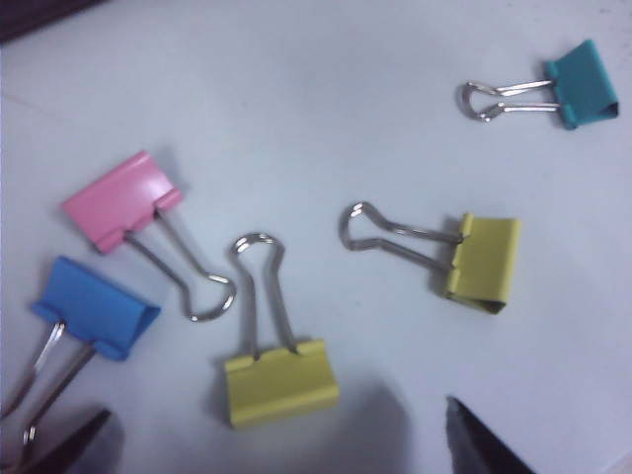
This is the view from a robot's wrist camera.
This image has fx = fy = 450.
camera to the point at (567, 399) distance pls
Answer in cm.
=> 12.2 cm
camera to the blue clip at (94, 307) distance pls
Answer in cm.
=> 10.9 cm
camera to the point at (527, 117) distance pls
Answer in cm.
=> 15.4 cm
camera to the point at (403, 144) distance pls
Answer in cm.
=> 14.5 cm
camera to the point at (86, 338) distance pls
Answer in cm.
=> 11.0 cm
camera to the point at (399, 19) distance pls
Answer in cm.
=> 16.4 cm
